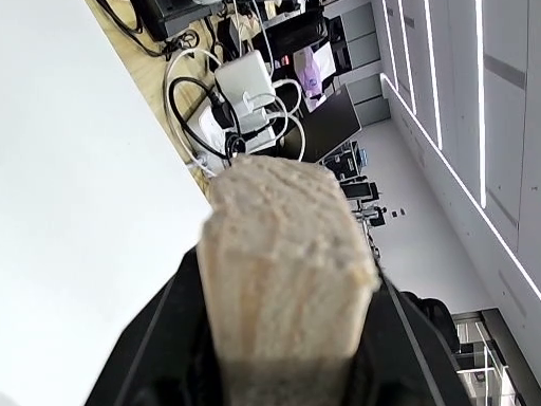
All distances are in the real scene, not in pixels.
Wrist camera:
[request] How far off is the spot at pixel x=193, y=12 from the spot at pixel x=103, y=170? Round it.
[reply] 40 centimeters.
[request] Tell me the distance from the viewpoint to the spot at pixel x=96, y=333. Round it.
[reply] 23 centimeters.
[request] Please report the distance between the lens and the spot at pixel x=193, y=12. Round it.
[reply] 56 centimeters.
